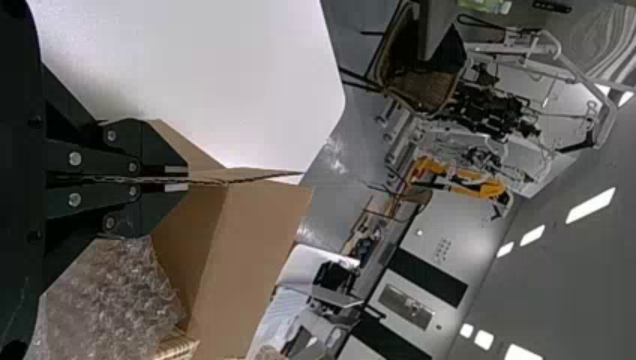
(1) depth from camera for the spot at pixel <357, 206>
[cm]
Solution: 427.5 cm
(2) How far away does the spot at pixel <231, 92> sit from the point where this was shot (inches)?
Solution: 15.6 in
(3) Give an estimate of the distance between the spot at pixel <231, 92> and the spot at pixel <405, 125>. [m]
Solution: 4.111 m
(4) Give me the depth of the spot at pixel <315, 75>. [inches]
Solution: 20.5 in
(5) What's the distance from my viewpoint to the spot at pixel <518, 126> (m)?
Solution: 2.619 m
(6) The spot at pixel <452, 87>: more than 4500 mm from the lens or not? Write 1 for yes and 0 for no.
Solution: 0
